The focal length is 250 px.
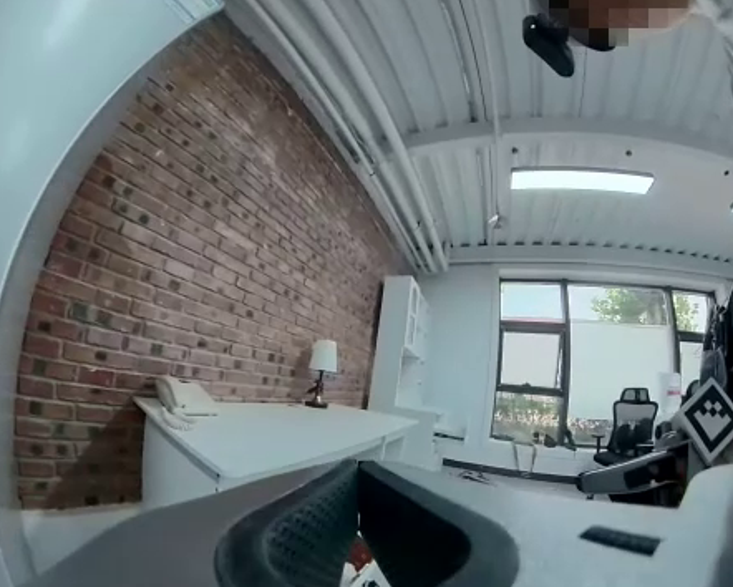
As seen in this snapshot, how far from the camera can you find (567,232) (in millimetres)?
2731

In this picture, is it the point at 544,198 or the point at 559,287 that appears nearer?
the point at 544,198

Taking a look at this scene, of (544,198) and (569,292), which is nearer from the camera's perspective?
(544,198)

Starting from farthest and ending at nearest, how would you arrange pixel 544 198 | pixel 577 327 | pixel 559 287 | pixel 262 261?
pixel 559 287, pixel 577 327, pixel 544 198, pixel 262 261

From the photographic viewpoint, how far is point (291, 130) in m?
1.346

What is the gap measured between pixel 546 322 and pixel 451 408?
1778 mm

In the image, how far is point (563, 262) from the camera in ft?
9.741

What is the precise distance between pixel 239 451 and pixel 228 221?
3.003ft

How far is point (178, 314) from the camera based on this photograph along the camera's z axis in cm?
76.8

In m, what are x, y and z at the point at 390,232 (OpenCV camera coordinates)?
(0.258, -0.654, 2.720)

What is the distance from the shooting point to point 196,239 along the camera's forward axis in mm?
851

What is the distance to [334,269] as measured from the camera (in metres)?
1.715

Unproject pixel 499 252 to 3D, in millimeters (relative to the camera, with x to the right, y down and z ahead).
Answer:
(1788, -590, 3234)

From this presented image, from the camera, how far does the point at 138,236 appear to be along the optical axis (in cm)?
65.3

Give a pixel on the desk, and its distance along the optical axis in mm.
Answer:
(264, 428), 629 mm

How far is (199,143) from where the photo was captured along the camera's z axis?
33.44 inches

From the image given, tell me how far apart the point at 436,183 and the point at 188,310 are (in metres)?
2.446

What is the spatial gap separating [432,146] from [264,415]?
2123 millimetres
